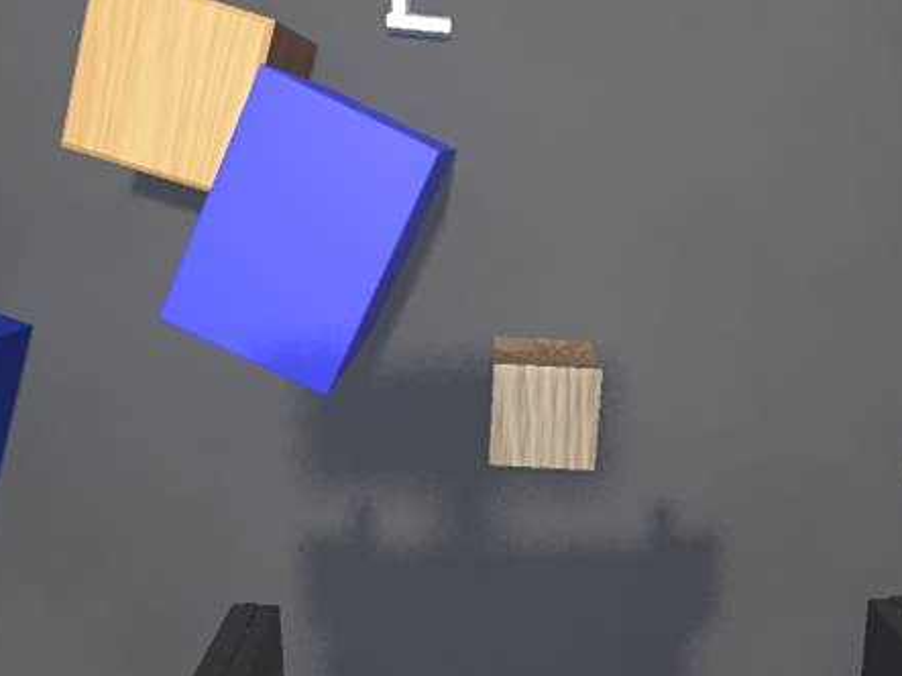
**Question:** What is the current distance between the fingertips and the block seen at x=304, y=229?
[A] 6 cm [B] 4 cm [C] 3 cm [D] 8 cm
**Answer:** [D]

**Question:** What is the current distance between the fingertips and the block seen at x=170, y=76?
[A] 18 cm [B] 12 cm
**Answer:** [B]

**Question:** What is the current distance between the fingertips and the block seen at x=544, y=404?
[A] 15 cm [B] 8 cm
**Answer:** [B]

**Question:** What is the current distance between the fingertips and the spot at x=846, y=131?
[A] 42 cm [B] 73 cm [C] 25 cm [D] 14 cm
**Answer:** [D]

